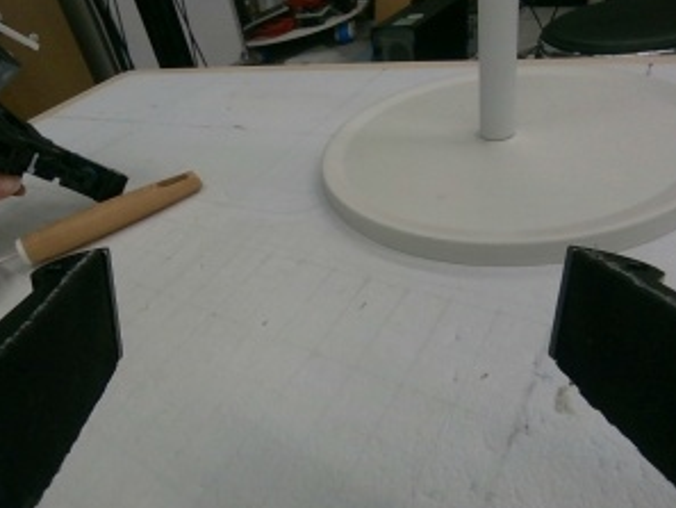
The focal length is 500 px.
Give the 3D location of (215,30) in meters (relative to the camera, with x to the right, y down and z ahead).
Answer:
(-0.650, -1.178, 2.536)

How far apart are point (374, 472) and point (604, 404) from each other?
0.291 feet

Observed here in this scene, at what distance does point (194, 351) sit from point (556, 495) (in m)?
0.144

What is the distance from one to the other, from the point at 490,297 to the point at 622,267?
0.418 ft

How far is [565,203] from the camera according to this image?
0.771ft

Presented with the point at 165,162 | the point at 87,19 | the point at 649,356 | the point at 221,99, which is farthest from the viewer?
the point at 87,19

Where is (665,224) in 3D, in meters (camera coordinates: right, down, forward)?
(0.135, -0.012, 0.222)

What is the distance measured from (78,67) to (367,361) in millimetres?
2220

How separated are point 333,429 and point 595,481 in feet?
0.257

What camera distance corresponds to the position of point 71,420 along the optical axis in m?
0.073

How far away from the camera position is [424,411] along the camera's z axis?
6.87 inches

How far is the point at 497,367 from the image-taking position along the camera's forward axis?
0.604 feet

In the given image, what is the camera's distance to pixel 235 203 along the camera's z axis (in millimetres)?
313

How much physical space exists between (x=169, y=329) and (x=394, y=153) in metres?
0.165

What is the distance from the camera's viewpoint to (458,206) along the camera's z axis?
0.248 m

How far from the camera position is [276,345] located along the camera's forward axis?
21.0cm

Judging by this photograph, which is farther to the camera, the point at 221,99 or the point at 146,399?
the point at 221,99

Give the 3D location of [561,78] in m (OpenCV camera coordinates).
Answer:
(0.146, -0.116, 0.344)

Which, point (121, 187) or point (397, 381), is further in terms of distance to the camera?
point (121, 187)

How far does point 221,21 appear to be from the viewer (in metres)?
2.564

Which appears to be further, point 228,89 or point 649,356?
point 228,89

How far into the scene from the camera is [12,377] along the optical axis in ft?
0.191

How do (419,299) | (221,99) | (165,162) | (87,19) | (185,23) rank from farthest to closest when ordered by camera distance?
(87,19) → (185,23) → (221,99) → (165,162) → (419,299)
